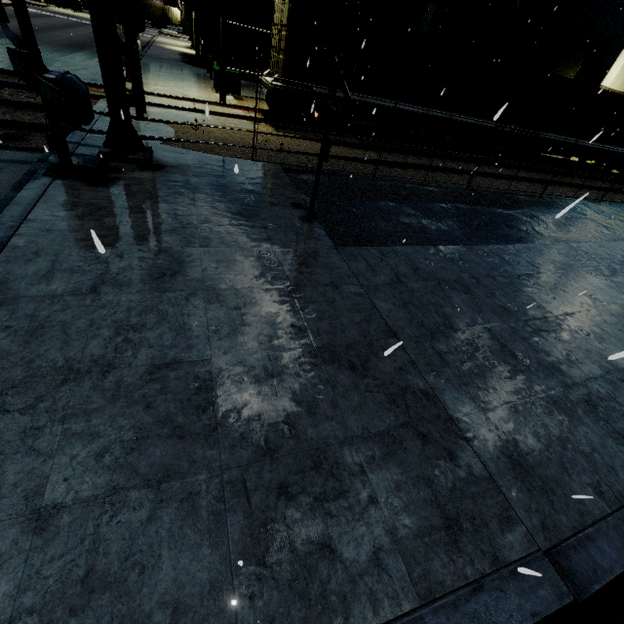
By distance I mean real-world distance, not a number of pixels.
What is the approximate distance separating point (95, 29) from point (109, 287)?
227 inches

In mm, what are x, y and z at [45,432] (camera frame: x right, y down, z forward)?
(-2237, 1010, 2617)

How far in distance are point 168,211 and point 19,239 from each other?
2.24 meters

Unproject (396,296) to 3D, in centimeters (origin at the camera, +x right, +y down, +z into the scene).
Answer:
(139, -25, 516)

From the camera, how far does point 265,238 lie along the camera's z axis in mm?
5828

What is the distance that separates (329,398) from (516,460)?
6.71ft

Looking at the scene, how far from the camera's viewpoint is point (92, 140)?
7.93 m

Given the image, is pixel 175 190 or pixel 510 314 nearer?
pixel 510 314

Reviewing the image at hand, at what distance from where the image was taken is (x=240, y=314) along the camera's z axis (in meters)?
4.14

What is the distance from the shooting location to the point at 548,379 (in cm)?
431

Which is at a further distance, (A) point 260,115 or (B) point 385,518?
(A) point 260,115

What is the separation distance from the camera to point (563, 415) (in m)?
3.86

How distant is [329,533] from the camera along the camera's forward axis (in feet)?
8.05

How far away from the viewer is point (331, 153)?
11.4 m

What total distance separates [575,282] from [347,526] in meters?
7.56

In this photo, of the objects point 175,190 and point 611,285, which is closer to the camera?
point 175,190

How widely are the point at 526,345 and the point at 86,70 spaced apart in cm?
2273

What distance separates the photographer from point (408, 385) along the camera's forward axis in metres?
3.76

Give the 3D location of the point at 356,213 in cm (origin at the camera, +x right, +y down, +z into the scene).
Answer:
(119, -265, 837)

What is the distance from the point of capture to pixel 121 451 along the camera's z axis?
262 centimetres

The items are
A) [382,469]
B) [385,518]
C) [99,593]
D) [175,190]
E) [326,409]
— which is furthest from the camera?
[175,190]

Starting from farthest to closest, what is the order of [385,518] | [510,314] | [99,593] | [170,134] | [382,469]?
[170,134] > [510,314] > [382,469] > [385,518] > [99,593]

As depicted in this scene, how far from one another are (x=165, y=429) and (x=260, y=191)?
614cm
